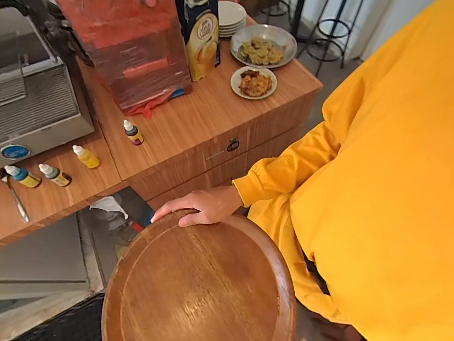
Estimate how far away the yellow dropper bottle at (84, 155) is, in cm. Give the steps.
Endpoints: (73, 145), (97, 167)
True size: about 7.8 cm
Size in pixels = sqrt((97 - 73)^2 + (167 - 145)^2) = 33 px
Focal length: about 230 px
Distance from the camera = focal length * true size / size in pixels = 230 * 7.8 / 33 = 54.4 cm
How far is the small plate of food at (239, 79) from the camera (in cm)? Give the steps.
Endpoints: (230, 83), (277, 83)
True size: about 13.9 cm
Size in pixels = 277 - 230 = 47 px
Distance from the camera = focal length * true size / size in pixels = 230 * 13.9 / 47 = 68.0 cm
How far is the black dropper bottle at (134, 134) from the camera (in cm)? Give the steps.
Endpoints: (124, 119), (140, 144)
True size: about 7.5 cm
Size in pixels = sqrt((140 - 124)^2 + (144 - 119)^2) = 30 px
Distance from the camera = focal length * true size / size in pixels = 230 * 7.5 / 30 = 57.5 cm
